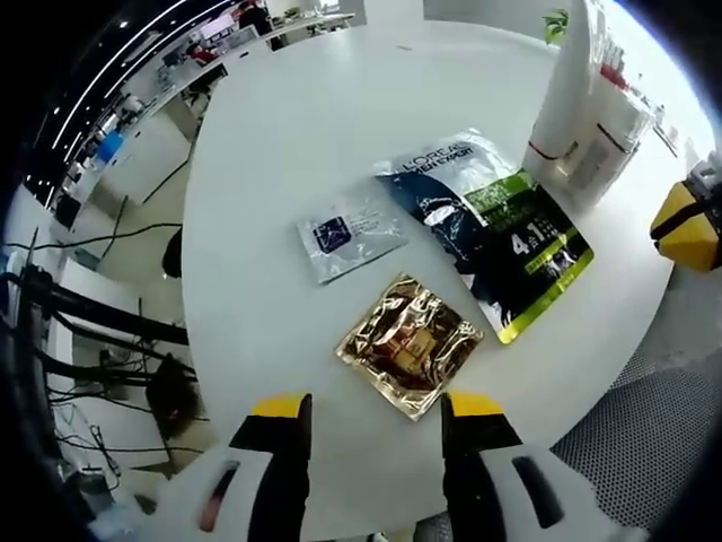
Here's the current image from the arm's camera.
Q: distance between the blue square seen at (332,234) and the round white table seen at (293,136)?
Around 15.0 cm, point to point.
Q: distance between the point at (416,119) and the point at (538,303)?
About 20.4 cm apart.
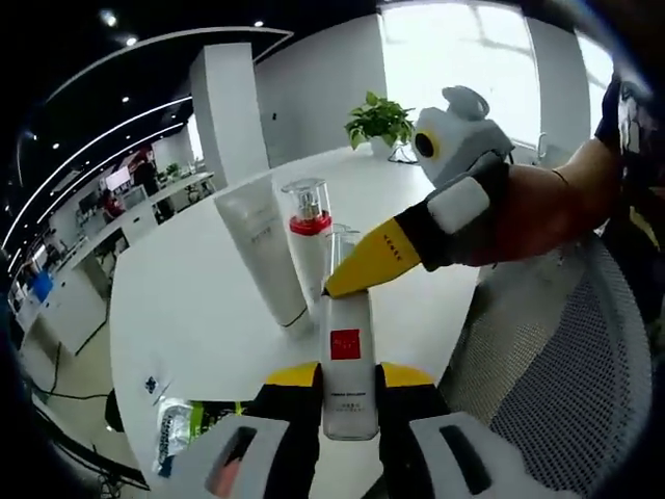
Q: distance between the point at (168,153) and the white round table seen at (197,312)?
Around 535.7 cm, point to point.
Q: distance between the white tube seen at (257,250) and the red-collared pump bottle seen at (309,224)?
About 6.2 cm apart.
